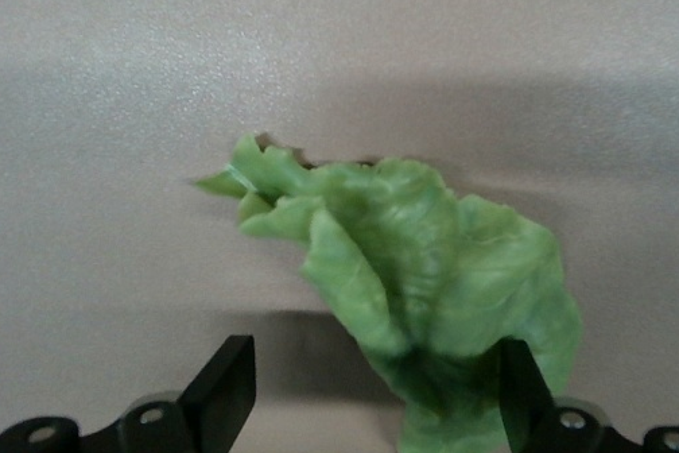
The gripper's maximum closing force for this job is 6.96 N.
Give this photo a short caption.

A leaf of lettuce lies on a plain pale surface near two black gripper fingers.

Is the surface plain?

Yes, it's plain.

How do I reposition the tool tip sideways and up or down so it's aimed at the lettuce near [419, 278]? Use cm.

Right: 1.3 cm and up: 4.0 cm.

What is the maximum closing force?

The maximum closing force is 6.96 N.

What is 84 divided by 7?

It's 12.

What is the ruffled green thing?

It is a lettuce leaf.

